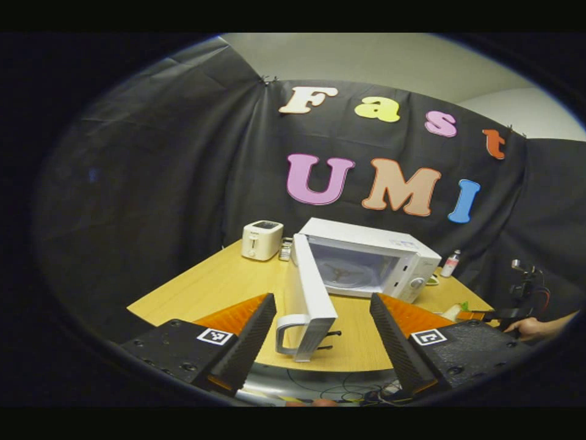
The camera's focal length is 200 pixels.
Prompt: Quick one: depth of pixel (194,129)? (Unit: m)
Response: 0.68m.

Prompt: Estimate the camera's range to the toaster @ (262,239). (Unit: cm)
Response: 75cm.

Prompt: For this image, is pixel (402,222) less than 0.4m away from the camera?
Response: No.

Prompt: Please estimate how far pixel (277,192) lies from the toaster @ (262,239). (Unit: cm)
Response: 29cm.

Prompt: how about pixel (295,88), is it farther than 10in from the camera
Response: Yes.

